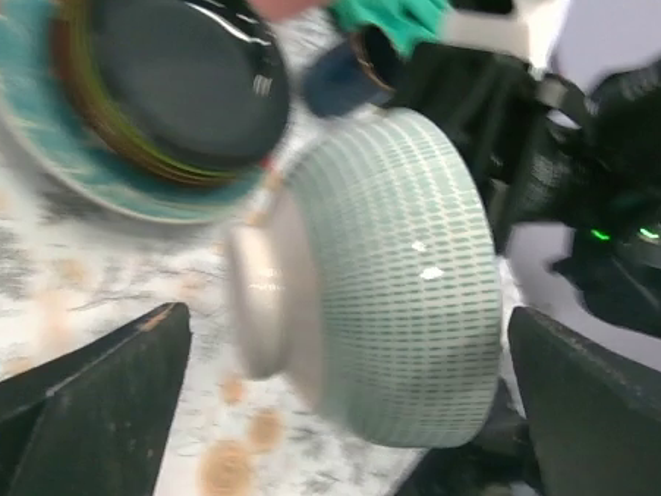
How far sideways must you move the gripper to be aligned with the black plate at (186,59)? 11.0 cm left.
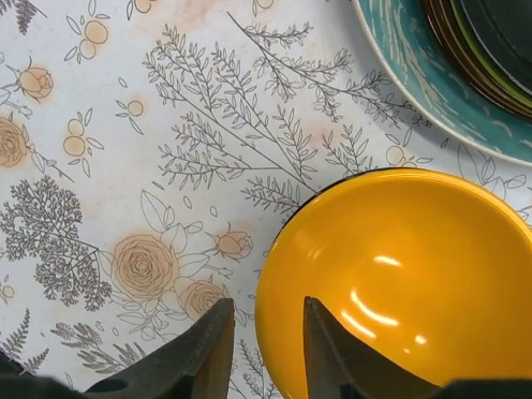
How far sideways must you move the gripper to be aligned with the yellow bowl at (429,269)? 7.3 cm right.
